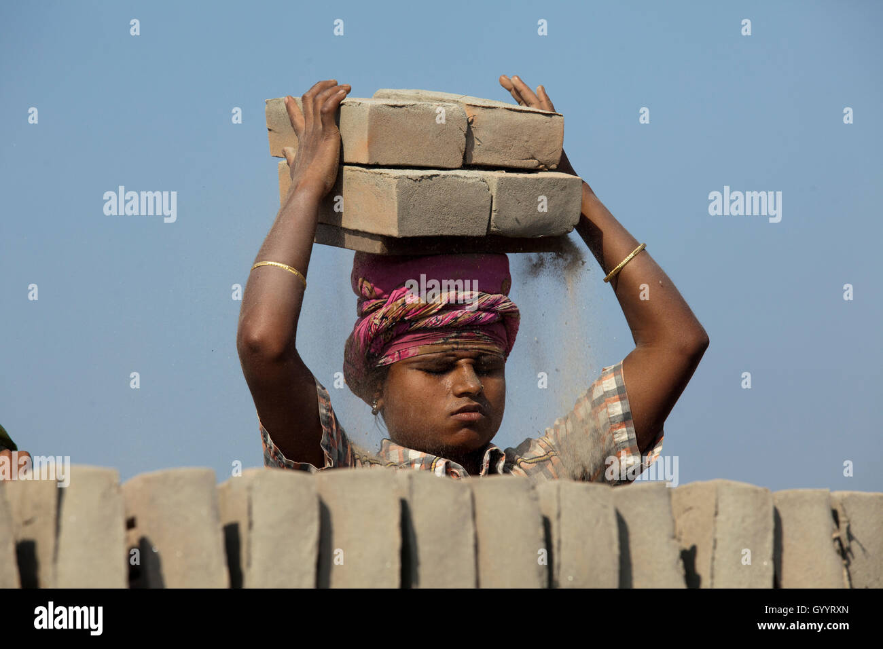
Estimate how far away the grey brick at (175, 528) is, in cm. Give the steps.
Opposite edges: (178, 468), (178, 588)
Physical span: about 28.9 cm
Span in pixels = 588 - 468 = 120 px
Focal length: about 930 px
Depth = focal length * physical span / span in pixels = 930 * 28.9 / 120 = 224.0 cm
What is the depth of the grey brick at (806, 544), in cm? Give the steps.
Opposite edges: (810, 489), (810, 588)
Physical span: about 30.0 cm
Span in pixels = 588 - 489 = 99 px
Depth = focal length * physical span / span in pixels = 930 * 30.0 / 99 = 281.8 cm
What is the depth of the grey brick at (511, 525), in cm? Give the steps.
Opposite edges: (502, 476), (514, 588)
Physical span: about 29.7 cm
Span in pixels = sqrt((514 - 502)^2 + (588 - 476)^2) = 113 px
Depth = focal length * physical span / span in pixels = 930 * 29.7 / 113 = 244.4 cm
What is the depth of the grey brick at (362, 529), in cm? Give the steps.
Opposite edges: (357, 469), (357, 588)
Physical span: about 29.9 cm
Span in pixels = 588 - 469 = 119 px
Depth = focal length * physical span / span in pixels = 930 * 29.9 / 119 = 233.7 cm
